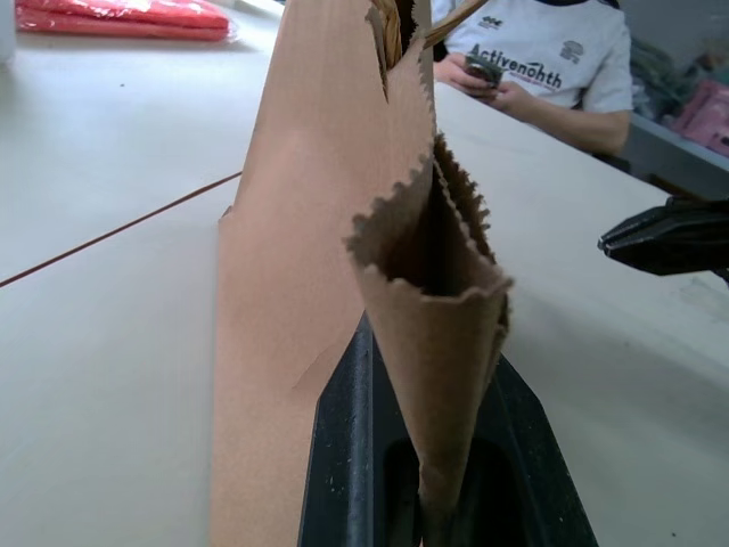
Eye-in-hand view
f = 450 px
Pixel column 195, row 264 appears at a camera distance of 8.4in.
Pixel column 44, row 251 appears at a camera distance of 7.4in.
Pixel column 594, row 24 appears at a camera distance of 36.0in.
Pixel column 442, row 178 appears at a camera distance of 2.4in.
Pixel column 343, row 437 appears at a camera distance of 2.4in.
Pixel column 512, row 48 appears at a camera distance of 36.7in.
